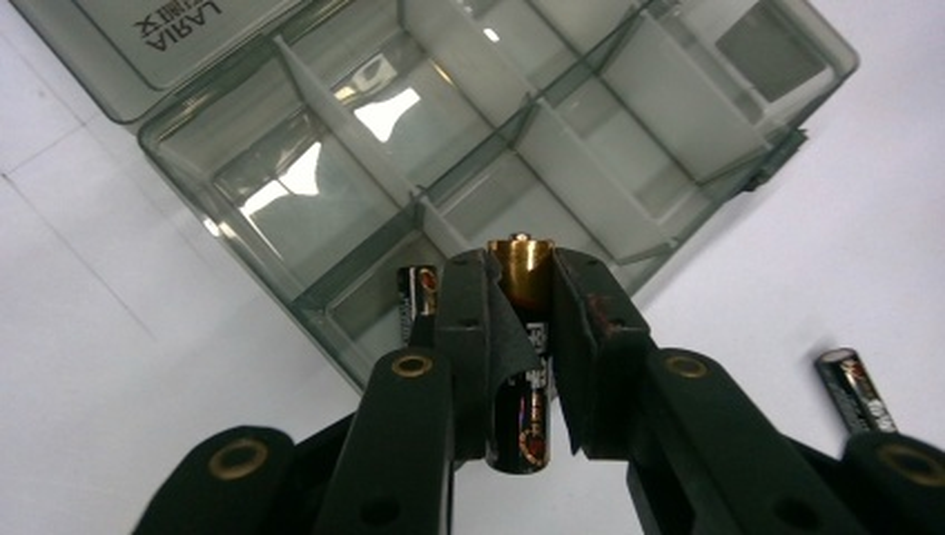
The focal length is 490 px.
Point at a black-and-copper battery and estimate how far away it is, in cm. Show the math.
Pixel: (861, 406)
Endpoints: (837, 404), (872, 385)
Size in pixels = √((872 − 837)² + (404 − 385)²) = 40 px
Real size ≈ 1.4 cm
Depth = focal length × real size / size in pixels = 490 × 1.4 / 40 = 17.1 cm
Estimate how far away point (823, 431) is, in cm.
19.4
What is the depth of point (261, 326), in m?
0.170
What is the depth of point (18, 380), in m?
0.158
